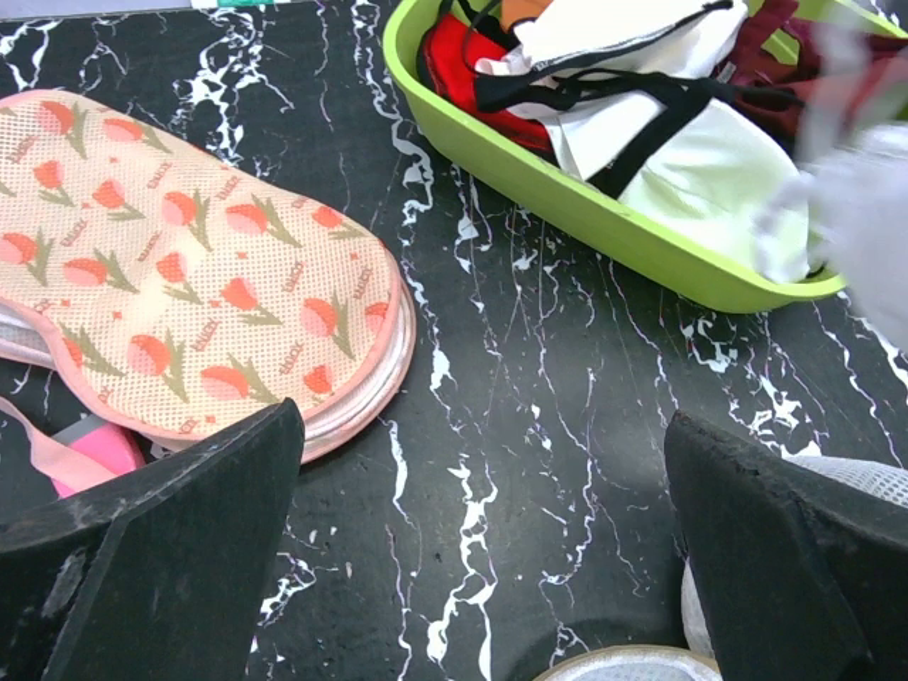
Q1. Do we move right or left to line up with the green basket at [565, 192]?
A1. That's right.

Q2. If the end effector travels 44 cm straight along where it's pointed, does it stop short of the peach printed case at [169, 271]?
A2. no

Q3. which way to nudge the arm for the peach printed case at [169, 271], left or right
A3. Confirmed: left.

Q4. Find the depth of the green basket at [565, 192].
A4. The green basket at [565, 192] sits about 38 cm away.

